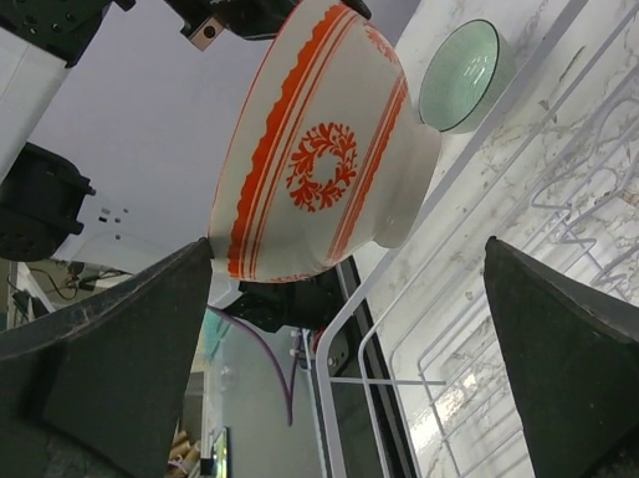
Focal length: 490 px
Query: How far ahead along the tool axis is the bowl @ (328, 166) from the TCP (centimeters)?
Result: roughly 1.4 centimeters
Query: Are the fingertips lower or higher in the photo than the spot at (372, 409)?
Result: higher
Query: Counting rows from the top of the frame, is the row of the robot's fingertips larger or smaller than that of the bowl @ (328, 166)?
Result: larger
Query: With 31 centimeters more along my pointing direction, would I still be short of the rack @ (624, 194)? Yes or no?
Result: no
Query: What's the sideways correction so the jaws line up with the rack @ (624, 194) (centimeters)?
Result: right by 19.3 centimeters
